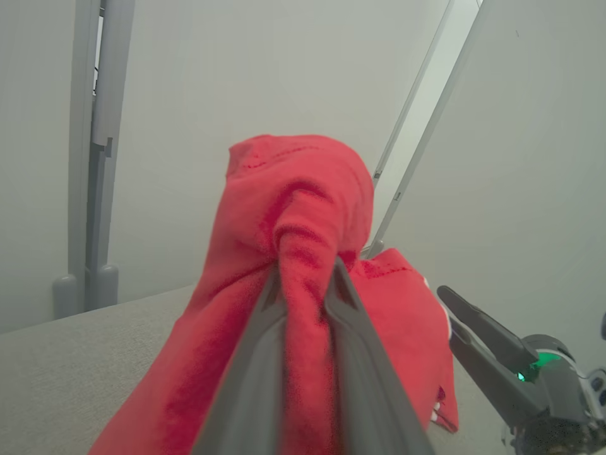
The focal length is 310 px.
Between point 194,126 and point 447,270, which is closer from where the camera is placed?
point 194,126

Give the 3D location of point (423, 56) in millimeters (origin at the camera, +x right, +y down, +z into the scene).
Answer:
(408, -579, 1041)

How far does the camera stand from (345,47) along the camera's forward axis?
2.580 ft

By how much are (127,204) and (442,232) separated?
945mm

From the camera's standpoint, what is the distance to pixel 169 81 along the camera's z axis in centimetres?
54.5

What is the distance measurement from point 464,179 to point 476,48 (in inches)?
15.38

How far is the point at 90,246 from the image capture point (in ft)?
1.938

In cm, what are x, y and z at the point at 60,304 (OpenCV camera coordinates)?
(-45.7, 14.5, 57.9)

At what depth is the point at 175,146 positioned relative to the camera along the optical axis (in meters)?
0.607

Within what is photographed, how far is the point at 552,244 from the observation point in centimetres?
84.2

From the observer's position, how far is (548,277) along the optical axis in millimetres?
853

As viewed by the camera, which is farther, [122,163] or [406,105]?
[406,105]

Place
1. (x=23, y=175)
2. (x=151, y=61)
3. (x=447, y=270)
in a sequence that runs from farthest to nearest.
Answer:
(x=447, y=270), (x=151, y=61), (x=23, y=175)

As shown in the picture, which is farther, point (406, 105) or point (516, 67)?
point (406, 105)

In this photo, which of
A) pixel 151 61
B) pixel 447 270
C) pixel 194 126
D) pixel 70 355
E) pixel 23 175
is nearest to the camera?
pixel 70 355

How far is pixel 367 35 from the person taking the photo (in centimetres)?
81.6

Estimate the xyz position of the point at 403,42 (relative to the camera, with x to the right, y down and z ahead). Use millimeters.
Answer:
(305, -558, 933)

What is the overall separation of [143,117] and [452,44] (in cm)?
93.3

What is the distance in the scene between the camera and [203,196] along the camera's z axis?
0.709m

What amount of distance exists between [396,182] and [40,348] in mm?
1095

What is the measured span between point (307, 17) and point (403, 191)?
2.229 feet

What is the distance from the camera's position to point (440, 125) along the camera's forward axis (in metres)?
1.029

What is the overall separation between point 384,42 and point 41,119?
2.713ft
